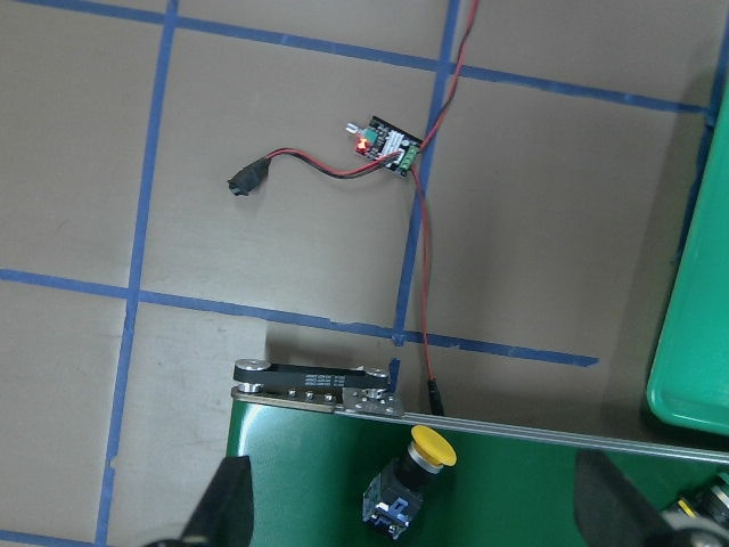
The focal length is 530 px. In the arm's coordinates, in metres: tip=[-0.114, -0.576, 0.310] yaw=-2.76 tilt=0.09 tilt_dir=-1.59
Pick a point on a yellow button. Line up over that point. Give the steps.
Yellow button: at (431, 445)
Where the gripper would land: (372, 329)
Error right in the picture ≈ 0.037 m
Error up in the picture ≈ -0.071 m
Picture right, in the arm's axes = (cos(yaw), sin(yaw)) = (cos(-2.76), sin(-2.76)) = (-0.928, -0.372)
Picture up, in the arm's axes = (-sin(yaw), cos(yaw)) = (0.372, -0.928)
Move = error right · picture right + error up · picture up = 0.037 · (-0.928, -0.372) + (-0.071) · (0.372, -0.928) = (-0.061, 0.052) m
Goal = tip + move = (-0.114, -0.576) + (-0.061, 0.052) = (-0.175, -0.524) m
Distance to move = √((-0.061)² + 0.052²) = 0.080 m
Lined up before the move (within 0.02 m)? 0.080 ≥ 0.02, so no
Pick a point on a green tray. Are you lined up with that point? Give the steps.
Green tray: at (689, 376)
Where the gripper would land: (372, 329)
Error right in the picture ≈ 0.287 m
Error up in the picture ≈ -0.050 m
Picture right, in the arm's axes = (cos(yaw), sin(yaw)) = (cos(-2.76), sin(-2.76)) = (-0.928, -0.372)
Picture up, in the arm's axes = (-sin(yaw), cos(yaw)) = (0.372, -0.928)
Move = error right · picture right + error up · picture up = 0.287 · (-0.928, -0.372) + (-0.050) · (0.372, -0.928) = (-0.285, -0.060) m
Goal = tip + move = (-0.114, -0.576) + (-0.285, -0.060) = (-0.399, -0.636) m
Distance to move = √((-0.285)² + (-0.060)²) = 0.291 m
Lined up (within 0.02 m)? 0.291 ≥ 0.02, so no
